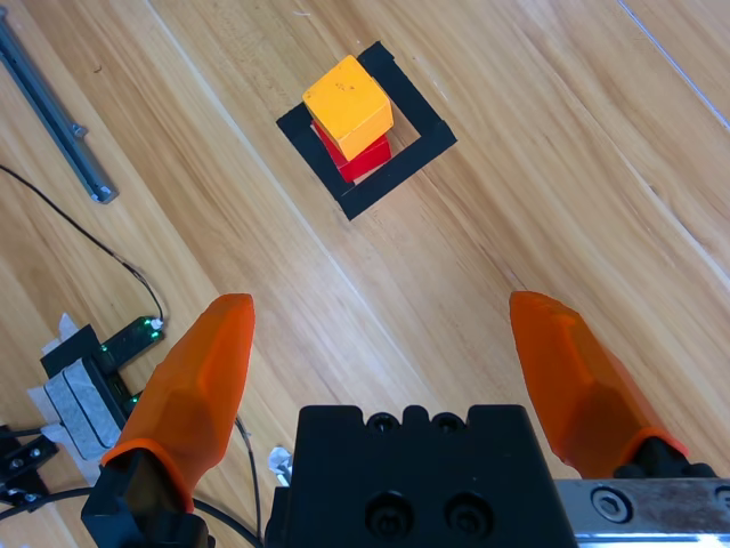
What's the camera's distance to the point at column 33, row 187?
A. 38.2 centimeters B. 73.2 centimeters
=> A
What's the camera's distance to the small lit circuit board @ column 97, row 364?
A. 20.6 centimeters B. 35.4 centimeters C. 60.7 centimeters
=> B
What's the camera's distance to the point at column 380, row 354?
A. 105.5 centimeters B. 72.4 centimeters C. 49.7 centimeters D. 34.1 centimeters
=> D
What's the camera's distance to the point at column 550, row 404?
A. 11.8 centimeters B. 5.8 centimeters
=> A
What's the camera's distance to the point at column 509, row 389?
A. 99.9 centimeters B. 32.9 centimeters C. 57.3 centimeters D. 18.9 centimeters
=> B
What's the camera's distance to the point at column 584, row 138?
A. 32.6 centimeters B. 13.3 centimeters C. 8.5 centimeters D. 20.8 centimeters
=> A
